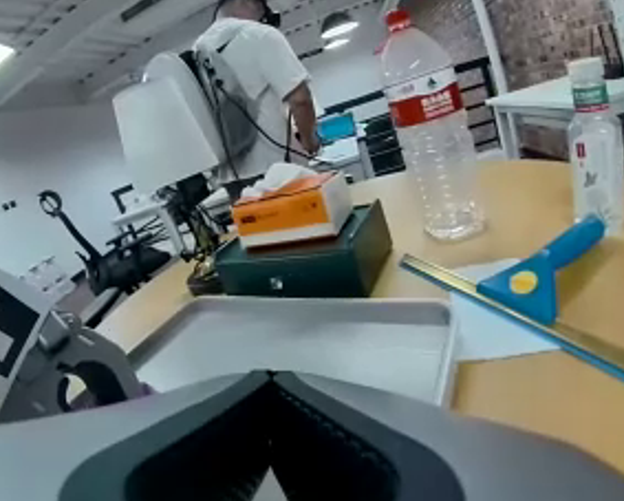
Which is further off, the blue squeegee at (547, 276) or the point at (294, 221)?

the point at (294, 221)

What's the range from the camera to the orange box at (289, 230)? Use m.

about 0.440 m

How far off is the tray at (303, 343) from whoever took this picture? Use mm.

about 351 mm

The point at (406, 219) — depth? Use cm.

about 57.9 cm

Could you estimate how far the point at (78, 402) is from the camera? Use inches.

about 12.9 in

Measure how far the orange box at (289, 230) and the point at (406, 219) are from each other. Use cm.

about 24.2 cm

